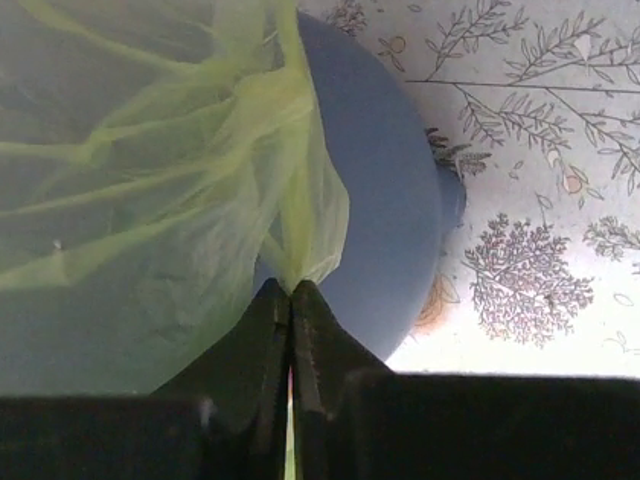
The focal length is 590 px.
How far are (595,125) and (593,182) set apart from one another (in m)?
0.023

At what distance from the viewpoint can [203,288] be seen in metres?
0.153

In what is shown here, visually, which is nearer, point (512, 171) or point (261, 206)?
point (261, 206)

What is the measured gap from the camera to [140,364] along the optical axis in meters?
0.151

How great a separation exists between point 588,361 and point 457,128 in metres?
0.119

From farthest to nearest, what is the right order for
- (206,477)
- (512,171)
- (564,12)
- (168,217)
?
(512,171), (564,12), (168,217), (206,477)

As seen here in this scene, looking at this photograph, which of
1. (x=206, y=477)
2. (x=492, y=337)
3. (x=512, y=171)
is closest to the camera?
(x=206, y=477)

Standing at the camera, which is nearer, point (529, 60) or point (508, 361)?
point (529, 60)

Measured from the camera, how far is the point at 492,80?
266mm

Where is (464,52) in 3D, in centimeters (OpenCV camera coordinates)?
(6.6, -8.6, 27.1)

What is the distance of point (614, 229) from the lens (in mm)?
249

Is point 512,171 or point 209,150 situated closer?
point 209,150

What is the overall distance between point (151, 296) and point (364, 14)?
207mm

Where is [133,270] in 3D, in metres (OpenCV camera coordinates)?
(-0.048, 0.008, 0.150)

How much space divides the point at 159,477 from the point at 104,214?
0.417 feet

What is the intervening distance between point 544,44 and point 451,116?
0.051 metres

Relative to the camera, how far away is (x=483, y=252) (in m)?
0.286

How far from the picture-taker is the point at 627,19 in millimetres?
229

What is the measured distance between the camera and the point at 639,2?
0.739ft

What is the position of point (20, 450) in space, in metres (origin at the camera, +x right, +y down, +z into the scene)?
(-0.017, 0.012, 0.032)

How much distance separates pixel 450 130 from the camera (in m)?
0.283

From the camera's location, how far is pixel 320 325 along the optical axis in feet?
0.356

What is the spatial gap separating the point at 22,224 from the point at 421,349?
0.226 m
